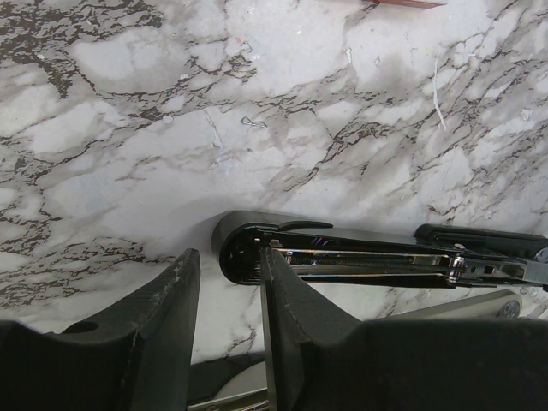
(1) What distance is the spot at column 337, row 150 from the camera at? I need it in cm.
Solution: Roughly 18.8 cm.
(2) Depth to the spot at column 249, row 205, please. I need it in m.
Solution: Roughly 0.174 m.
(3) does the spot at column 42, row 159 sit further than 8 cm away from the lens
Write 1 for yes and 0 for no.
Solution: 1
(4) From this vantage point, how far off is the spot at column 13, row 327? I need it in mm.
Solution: Roughly 32 mm.
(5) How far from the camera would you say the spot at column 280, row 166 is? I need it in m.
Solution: Roughly 0.176 m.
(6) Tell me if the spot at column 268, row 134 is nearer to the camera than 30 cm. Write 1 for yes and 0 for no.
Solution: 1
